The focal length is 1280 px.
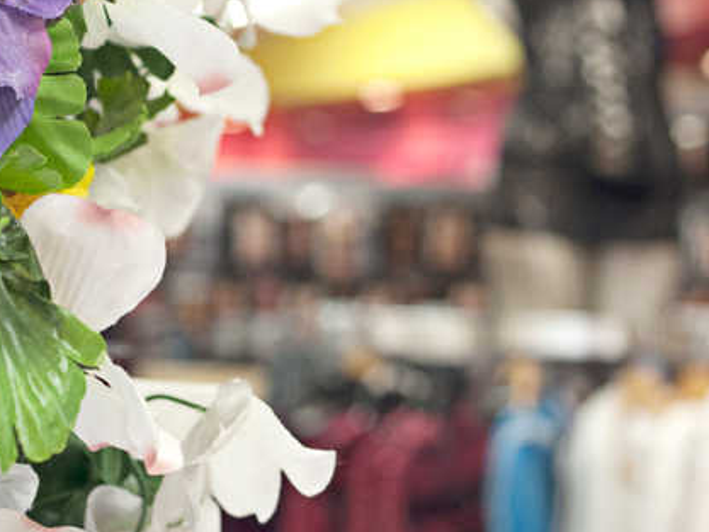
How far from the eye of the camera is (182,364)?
11.4ft

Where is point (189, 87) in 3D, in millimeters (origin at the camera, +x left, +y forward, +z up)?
(76, 584, 82)

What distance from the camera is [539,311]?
3376mm

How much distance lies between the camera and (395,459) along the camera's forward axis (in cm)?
211

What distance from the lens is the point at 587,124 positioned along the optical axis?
9.47ft

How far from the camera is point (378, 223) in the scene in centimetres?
606

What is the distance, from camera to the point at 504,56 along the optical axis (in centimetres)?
476

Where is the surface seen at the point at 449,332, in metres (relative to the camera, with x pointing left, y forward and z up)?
(-0.21, 2.97, -0.15)

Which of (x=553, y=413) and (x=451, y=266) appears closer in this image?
(x=553, y=413)

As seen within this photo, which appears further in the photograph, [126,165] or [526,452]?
[526,452]

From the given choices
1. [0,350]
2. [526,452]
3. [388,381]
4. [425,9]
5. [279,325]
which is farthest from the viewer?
[425,9]

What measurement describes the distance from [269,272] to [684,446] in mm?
4097

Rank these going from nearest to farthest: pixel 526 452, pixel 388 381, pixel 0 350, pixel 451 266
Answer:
pixel 0 350, pixel 526 452, pixel 388 381, pixel 451 266

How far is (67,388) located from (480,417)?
203cm

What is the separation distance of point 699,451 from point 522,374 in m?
0.42

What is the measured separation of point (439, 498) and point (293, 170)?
434cm

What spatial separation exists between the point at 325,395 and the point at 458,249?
3.37m

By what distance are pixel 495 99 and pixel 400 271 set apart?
93 cm

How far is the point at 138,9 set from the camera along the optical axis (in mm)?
483

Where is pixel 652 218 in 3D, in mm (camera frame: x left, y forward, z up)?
(-669, 2986, 110)

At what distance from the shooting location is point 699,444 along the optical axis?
6.78 ft

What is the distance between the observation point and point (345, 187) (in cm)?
624

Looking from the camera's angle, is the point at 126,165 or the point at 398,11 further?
the point at 398,11
